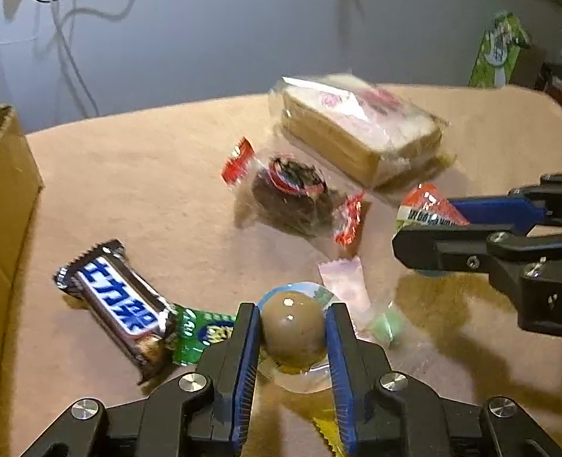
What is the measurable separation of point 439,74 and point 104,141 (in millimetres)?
860

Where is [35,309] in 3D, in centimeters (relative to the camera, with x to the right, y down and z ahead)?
(-13.0, 4.3, 15.5)

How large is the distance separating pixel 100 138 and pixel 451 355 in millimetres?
285

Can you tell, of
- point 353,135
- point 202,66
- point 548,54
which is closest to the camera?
point 353,135

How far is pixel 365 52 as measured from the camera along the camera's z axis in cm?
73.0

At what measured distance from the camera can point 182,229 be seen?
0.200 metres

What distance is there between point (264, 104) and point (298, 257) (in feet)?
0.554

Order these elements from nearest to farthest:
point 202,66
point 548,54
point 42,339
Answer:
point 42,339 → point 202,66 → point 548,54

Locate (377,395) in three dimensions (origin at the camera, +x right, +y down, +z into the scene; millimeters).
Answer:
(23, 40, 77)

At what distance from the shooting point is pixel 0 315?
0.139 metres

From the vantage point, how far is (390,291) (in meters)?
0.179

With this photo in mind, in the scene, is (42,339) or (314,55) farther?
(314,55)

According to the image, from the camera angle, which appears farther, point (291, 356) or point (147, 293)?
point (147, 293)

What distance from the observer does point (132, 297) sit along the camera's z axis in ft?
0.478

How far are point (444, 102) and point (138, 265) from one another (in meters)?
0.331

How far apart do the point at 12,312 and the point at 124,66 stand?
0.591m

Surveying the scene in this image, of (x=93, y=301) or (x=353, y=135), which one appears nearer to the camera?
(x=93, y=301)

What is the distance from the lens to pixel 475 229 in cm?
12.0

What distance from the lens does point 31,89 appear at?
54.8 cm

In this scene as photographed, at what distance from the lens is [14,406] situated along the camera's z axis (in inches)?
4.60

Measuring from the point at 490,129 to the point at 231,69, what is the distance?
531 mm

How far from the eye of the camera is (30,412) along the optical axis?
11.7 cm

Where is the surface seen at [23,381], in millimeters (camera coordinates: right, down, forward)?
(-122, 73, 127)
